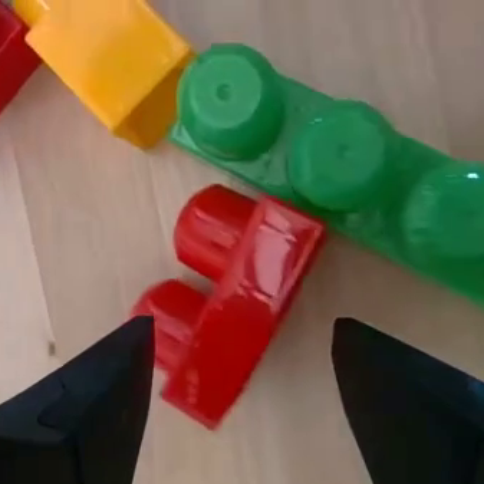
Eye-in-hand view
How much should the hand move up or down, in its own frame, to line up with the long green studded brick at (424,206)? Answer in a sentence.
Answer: For the arm to point straight at the long green studded brick at (424,206), its up/down shift in the tool frame is 3.1 centimetres up.
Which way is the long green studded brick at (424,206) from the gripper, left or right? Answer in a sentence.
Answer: For alignment with the long green studded brick at (424,206), the direction of travel is right.
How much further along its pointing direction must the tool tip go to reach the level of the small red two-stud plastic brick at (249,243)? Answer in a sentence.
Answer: The remaining forward travel before the fingers are even with the small red two-stud plastic brick at (249,243) is 1.6 centimetres.
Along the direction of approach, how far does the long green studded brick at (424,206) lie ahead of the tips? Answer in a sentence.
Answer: Along the tool axis, the long green studded brick at (424,206) sits beyond the tool tip by 1.0 centimetres.
